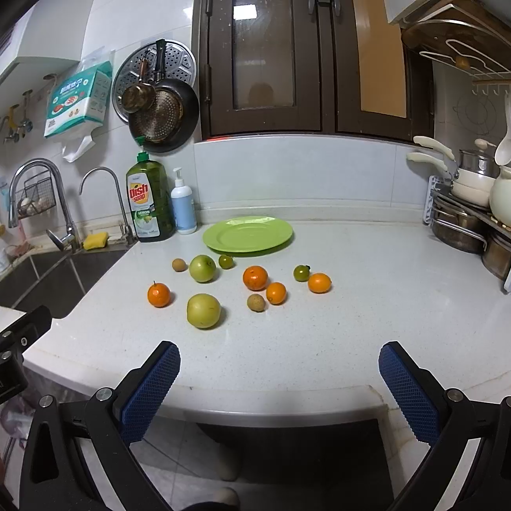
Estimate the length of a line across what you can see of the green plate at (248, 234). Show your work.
Real span ≈ 21.9 cm
Edge pixels: (203, 241), (292, 229)
Span in the image = √((292 - 203)² + (241 - 229)²) = 90 px
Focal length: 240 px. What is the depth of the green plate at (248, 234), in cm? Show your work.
Depth = focal length · real span / span in the image = 240 · 21.9 / 90 = 58.4 cm
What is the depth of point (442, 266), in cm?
46.8
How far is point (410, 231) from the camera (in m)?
0.637
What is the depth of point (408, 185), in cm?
65.1
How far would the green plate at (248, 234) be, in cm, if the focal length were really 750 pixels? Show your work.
Depth = focal length · real span / span in the image = 750 · 21.9 / 90 = 182.5 cm
